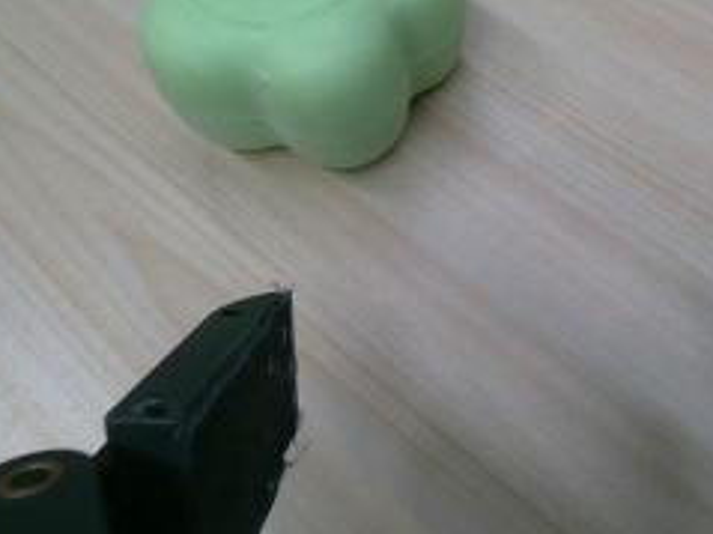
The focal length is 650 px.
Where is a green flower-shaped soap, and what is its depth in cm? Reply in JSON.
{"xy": [302, 22], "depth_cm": 11.7}
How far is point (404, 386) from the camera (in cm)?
12.9
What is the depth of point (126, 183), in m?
0.149
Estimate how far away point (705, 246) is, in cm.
13.6
